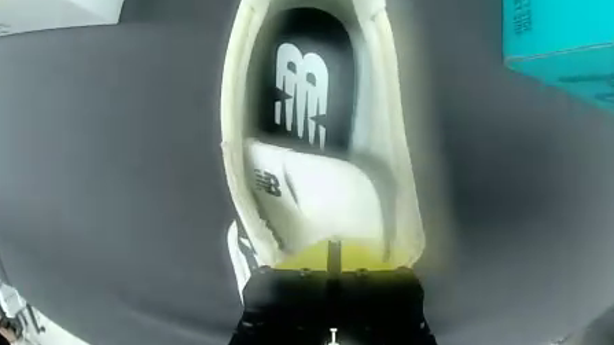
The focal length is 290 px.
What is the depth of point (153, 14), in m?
0.174
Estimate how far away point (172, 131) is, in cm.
18.5
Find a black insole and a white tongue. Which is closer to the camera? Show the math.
Black insole: at (302, 68), depth ≈ 15.8 cm
White tongue: at (315, 198), depth ≈ 10.9 cm
Depths: 10.9 < 15.8
Answer: white tongue
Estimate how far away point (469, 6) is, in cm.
20.9
